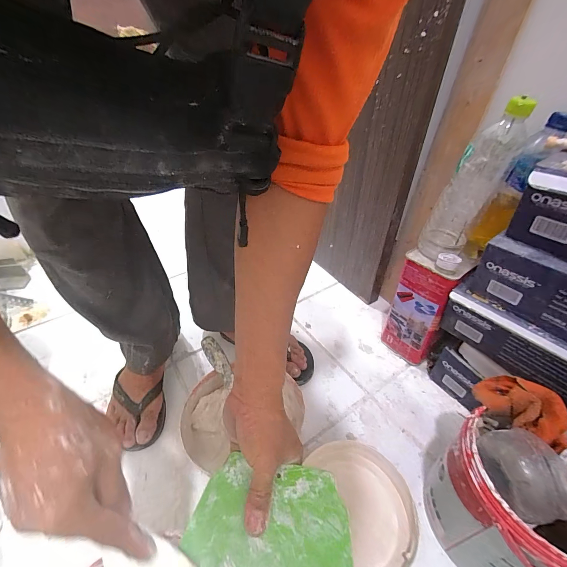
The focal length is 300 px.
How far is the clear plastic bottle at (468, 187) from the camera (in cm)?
48.9
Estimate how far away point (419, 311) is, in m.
0.602
